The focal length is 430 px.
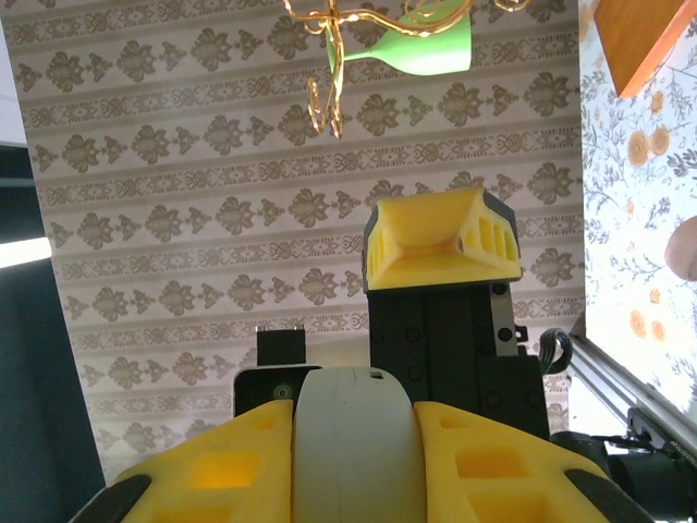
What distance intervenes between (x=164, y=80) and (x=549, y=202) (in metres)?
0.69

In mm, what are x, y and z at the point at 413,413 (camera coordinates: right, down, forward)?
(12, 30, 84)

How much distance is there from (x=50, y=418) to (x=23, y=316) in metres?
0.76

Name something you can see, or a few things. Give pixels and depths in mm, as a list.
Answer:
- case (354, 447): 77 mm

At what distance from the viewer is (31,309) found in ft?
9.29

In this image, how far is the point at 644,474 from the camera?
1.365ft

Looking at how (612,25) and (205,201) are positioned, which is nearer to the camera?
(612,25)

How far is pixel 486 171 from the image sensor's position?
706 millimetres

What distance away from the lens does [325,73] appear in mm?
706

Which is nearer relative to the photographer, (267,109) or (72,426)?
(267,109)

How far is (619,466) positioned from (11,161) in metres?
3.38

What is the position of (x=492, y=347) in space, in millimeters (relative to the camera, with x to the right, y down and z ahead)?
(58, 35, 174)

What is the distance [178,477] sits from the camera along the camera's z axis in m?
0.06

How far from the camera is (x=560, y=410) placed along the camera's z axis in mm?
751

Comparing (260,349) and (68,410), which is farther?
(68,410)

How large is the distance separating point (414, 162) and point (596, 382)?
440 millimetres

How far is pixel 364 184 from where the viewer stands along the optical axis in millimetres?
731

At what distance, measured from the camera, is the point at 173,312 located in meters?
0.81
